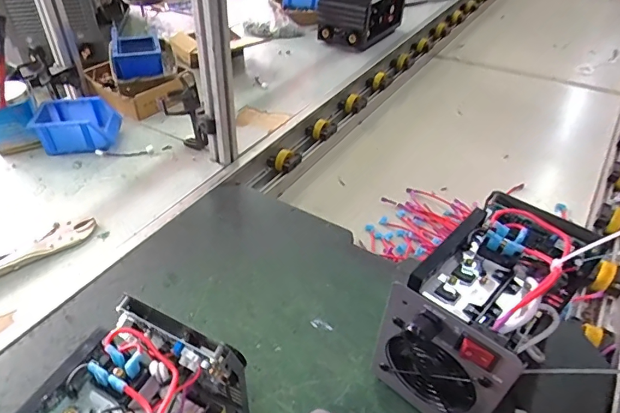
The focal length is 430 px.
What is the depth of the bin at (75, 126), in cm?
88.0
